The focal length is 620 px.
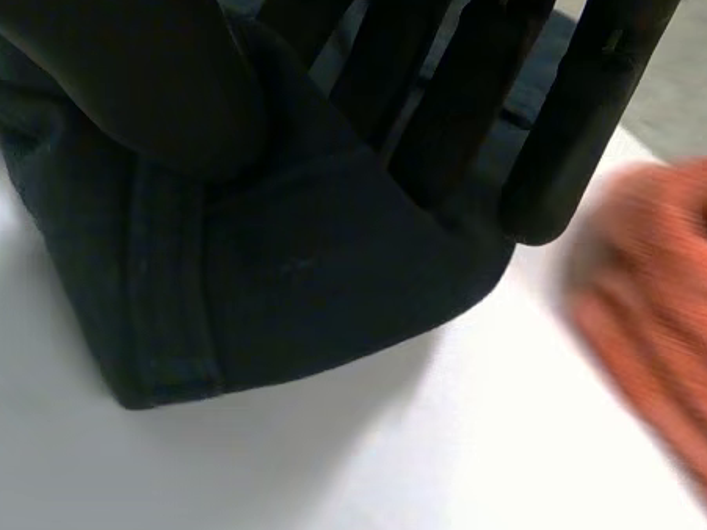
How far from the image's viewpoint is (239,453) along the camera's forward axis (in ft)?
0.42

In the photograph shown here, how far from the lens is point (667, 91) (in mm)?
558

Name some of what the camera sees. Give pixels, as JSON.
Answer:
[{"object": "dark garment", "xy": [273, 278]}]

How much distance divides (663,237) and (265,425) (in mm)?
140

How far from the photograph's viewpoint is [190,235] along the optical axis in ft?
0.37

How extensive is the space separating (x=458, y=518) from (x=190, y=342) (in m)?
0.08

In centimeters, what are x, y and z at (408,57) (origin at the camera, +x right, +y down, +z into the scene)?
(1.2, -4.5, 13.2)

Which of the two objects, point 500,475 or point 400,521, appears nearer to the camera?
point 400,521

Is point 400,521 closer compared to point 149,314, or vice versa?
point 149,314

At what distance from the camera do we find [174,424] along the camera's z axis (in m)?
0.12

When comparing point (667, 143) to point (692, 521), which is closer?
point (692, 521)

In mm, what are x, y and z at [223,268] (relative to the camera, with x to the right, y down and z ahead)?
(-24, 1, 114)

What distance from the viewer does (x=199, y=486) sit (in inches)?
4.70

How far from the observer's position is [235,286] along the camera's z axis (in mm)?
115

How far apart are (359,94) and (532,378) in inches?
4.75

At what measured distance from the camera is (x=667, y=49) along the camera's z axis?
0.54m

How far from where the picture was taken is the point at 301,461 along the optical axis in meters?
0.14

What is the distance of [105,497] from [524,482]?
0.370 ft
